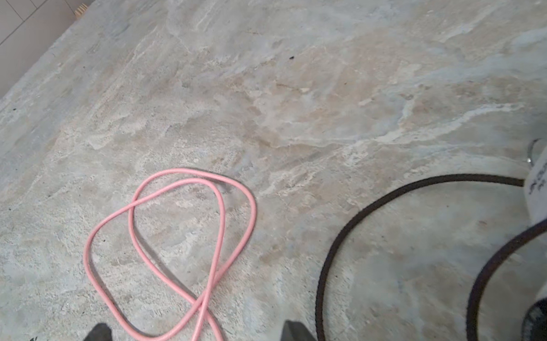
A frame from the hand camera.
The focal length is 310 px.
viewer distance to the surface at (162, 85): 36.4 centimetres
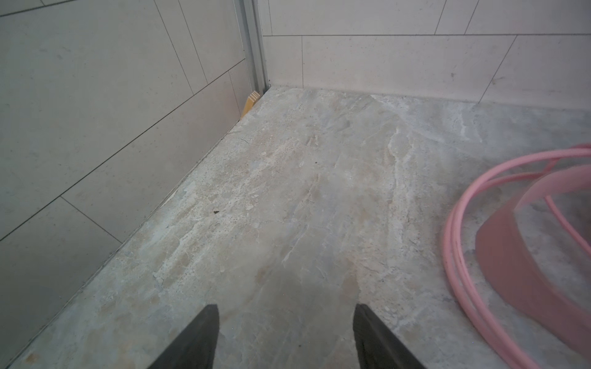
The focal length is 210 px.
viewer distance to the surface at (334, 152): 27.2 centimetres
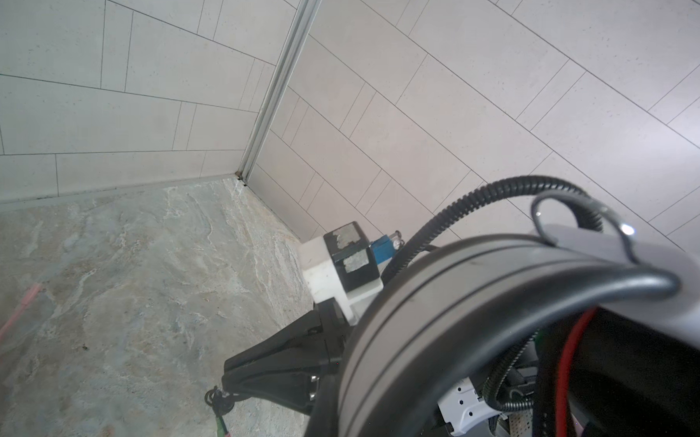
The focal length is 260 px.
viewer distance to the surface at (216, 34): 56.2 centimetres
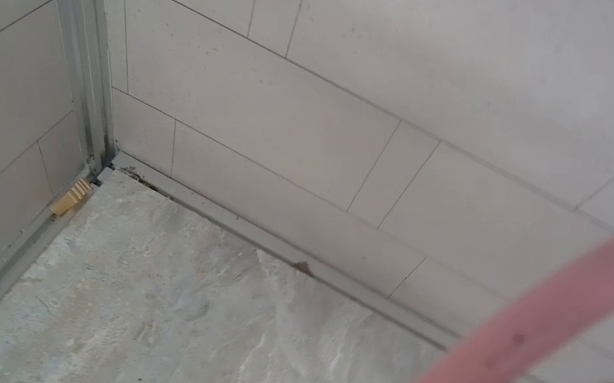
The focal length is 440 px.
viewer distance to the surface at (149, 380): 38.1 centimetres
